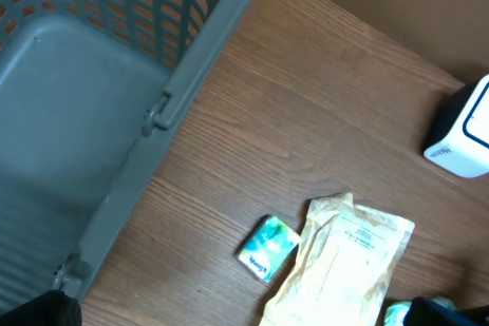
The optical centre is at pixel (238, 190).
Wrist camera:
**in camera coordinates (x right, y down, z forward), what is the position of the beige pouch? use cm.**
[10.8, 15.3, 43.6]

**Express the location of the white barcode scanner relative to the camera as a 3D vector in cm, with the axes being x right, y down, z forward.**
[33.6, -10.4, 45.9]

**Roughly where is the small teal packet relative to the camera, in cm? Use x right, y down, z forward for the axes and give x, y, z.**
[4.5, 6.5, 44.0]

